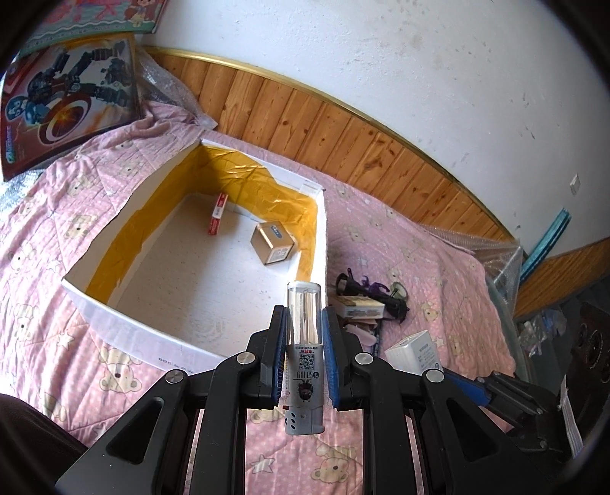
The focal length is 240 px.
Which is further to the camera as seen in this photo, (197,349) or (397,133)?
(397,133)

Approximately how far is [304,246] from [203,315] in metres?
0.18

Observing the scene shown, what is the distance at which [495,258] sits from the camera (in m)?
0.82

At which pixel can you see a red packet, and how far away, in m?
[217, 219], 0.343 m

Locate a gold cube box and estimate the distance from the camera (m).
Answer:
(273, 248), 0.344 m

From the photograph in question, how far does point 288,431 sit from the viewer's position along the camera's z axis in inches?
3.48

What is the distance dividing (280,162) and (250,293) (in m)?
0.45

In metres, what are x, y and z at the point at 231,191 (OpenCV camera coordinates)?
(-0.122, -0.106, 0.389)

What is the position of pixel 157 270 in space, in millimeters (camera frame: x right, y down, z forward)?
(-198, 25, 278)

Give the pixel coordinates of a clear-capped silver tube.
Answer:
(304, 338)

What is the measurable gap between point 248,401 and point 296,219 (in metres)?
0.37

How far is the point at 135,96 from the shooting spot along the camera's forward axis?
1.387 feet

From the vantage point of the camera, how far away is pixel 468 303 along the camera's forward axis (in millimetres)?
600

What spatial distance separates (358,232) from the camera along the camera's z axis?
56.0 cm

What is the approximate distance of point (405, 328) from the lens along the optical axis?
0.41 meters

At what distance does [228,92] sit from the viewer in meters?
0.55

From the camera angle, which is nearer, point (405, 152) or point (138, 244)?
point (138, 244)

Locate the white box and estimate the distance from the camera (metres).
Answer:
(114, 316), 0.122 metres

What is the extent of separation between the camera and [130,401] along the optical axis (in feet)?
0.52

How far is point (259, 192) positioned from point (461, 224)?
31.32 inches
